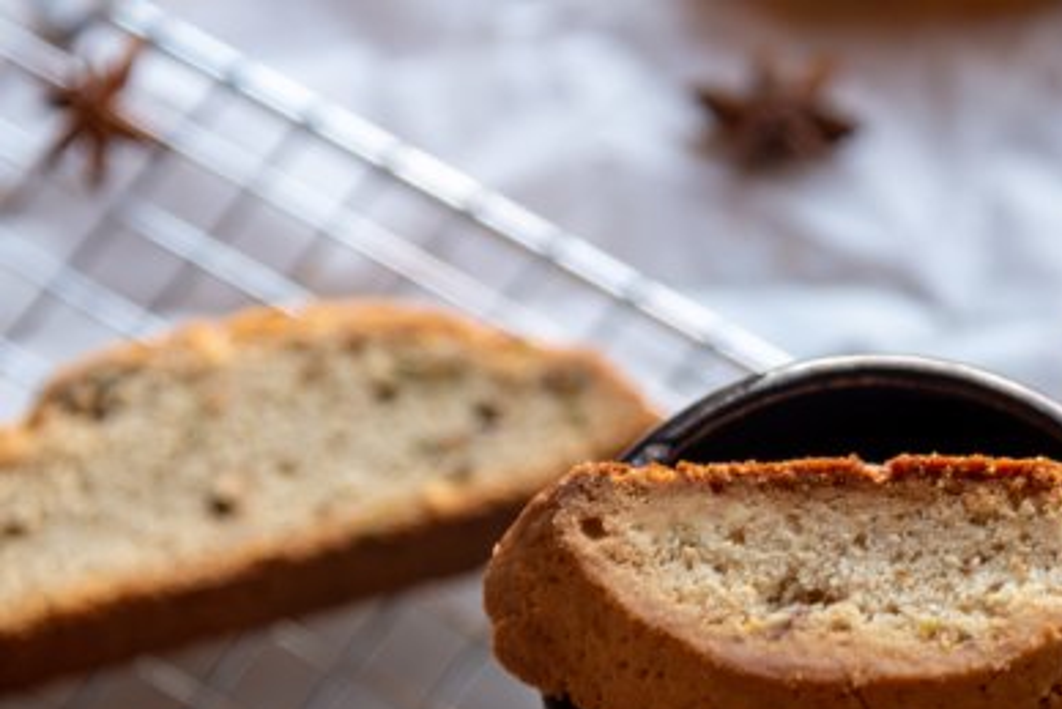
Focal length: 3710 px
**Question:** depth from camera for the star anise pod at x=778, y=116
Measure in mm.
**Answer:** 598 millimetres.

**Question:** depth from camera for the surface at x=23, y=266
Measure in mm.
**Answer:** 583 millimetres.

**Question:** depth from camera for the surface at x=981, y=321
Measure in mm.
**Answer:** 599 millimetres.

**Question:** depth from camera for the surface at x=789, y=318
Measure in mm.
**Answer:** 598 millimetres.

